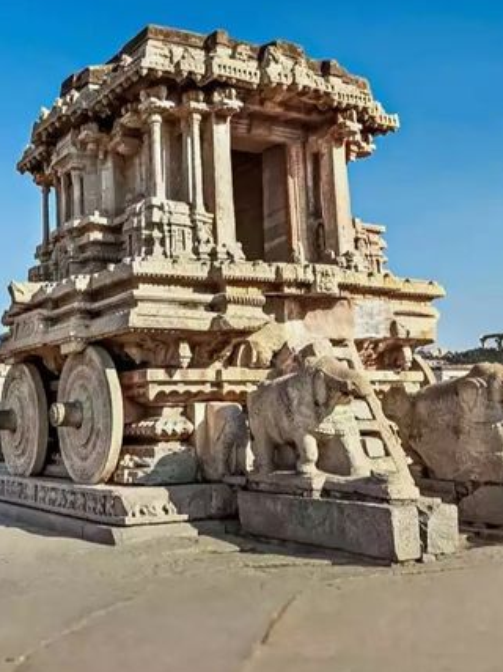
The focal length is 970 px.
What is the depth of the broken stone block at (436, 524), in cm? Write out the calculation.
Edges: (435, 497), (442, 557)
Actual size ≈ 37.7 cm
Size in the image = √((442 − 435)² + (557 − 497)²) = 60 px
Depth = focal length × actual size / size in the image = 970 × 37.7 / 60 = 609.5 cm
